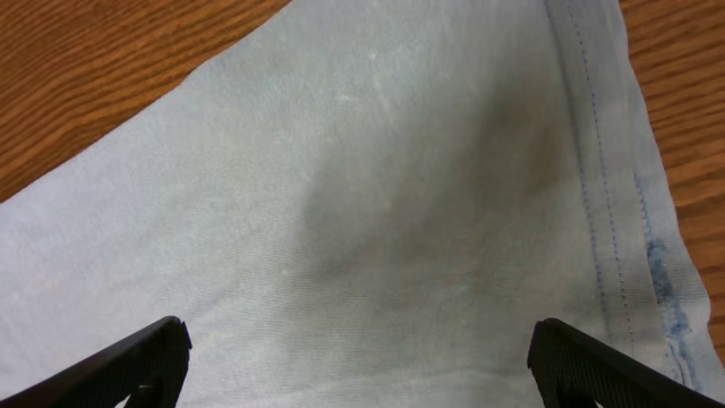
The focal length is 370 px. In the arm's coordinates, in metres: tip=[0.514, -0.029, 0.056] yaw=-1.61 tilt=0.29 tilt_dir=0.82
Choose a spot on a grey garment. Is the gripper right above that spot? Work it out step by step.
Grey garment: at (378, 197)
Spot straight below the gripper: (391, 254)
Offset right in the image ≈ -0.006 m
Offset up in the image ≈ 0.024 m
Image right, in the arm's axes = (cos(yaw), sin(yaw)) = (cos(-1.61), sin(-1.61)) = (-0.039, -0.999)
Image up, in the arm's axes = (-sin(yaw), cos(yaw)) = (0.999, -0.039)
Move = offset right · image right + offset up · image up = -0.006 · (-0.039, -0.999) + 0.024 · (0.999, -0.039) = (0.024, 0.005) m
Goal = tip + move = (0.514, -0.029) + (0.024, 0.005) = (0.538, -0.024) m
Distance to move = √(0.024² + 0.005²) = 0.025 m
Lined up (within 0.02 m)? 0.025 ≥ 0.02, so no
